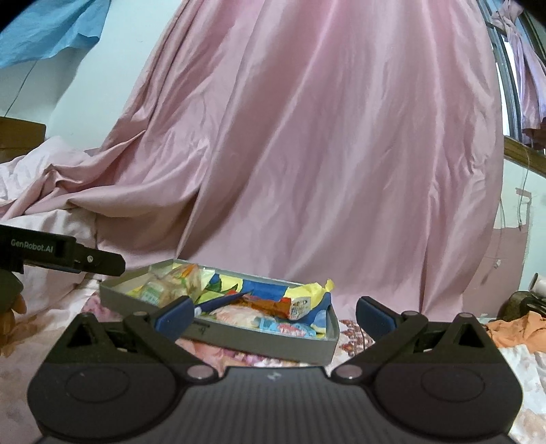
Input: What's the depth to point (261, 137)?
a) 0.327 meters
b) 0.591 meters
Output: b
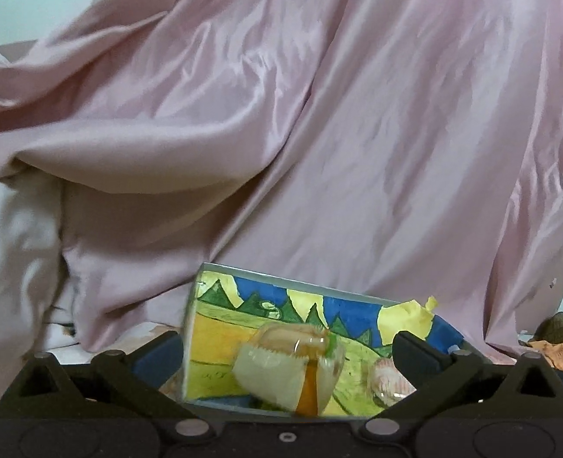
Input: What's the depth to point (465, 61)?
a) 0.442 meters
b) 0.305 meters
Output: a
